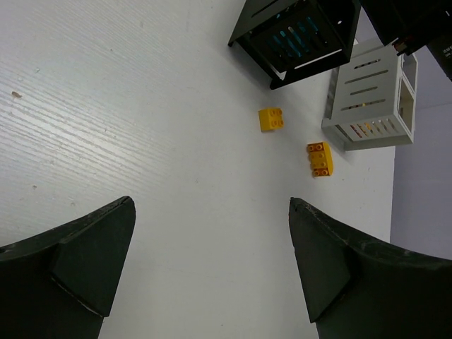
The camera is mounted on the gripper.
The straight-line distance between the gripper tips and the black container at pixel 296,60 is 0.319m.
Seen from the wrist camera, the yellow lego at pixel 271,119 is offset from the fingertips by 0.080m to the right.
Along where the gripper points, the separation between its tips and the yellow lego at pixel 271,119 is 0.247m.
